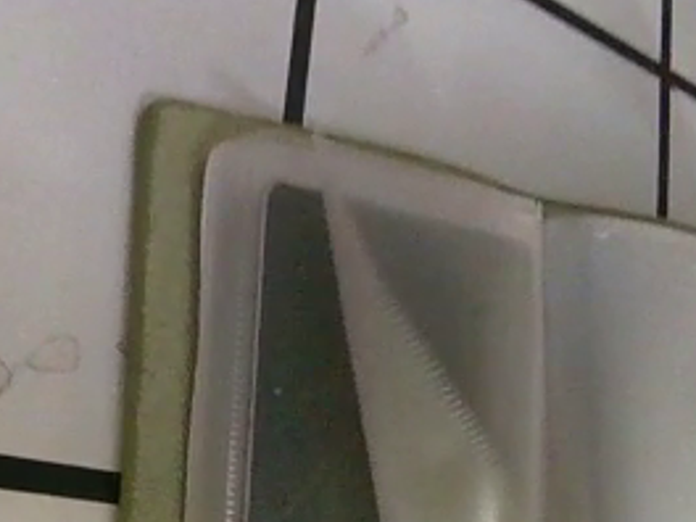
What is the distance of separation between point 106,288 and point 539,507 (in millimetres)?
77

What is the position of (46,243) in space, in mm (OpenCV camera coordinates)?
(-37, -2, 126)

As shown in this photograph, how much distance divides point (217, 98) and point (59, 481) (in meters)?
0.058

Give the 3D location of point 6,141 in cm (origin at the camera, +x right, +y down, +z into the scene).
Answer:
(-4.2, -1.5, 12.4)

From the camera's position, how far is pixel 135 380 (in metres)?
0.132

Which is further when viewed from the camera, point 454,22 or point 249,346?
point 454,22

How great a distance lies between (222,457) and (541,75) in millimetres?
106

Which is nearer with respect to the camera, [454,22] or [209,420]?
[209,420]

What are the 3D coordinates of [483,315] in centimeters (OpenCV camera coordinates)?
(2.0, 0.8, 16.4)

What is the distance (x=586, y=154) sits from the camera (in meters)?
0.210

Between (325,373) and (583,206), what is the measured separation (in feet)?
0.256

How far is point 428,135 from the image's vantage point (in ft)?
0.587

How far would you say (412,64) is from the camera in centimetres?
17.8

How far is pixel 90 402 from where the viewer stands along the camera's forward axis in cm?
12.9

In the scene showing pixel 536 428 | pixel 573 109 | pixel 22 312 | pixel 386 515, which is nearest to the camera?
pixel 22 312

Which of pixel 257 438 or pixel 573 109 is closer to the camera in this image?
pixel 257 438

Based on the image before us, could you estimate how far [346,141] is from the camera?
6.40 inches

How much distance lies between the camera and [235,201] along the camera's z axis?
0.455 ft

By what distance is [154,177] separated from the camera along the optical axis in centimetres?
13.6

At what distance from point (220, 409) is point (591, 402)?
2.86 inches

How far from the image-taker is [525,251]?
6.79 inches

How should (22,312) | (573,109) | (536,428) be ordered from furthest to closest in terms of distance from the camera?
(573,109) > (536,428) > (22,312)
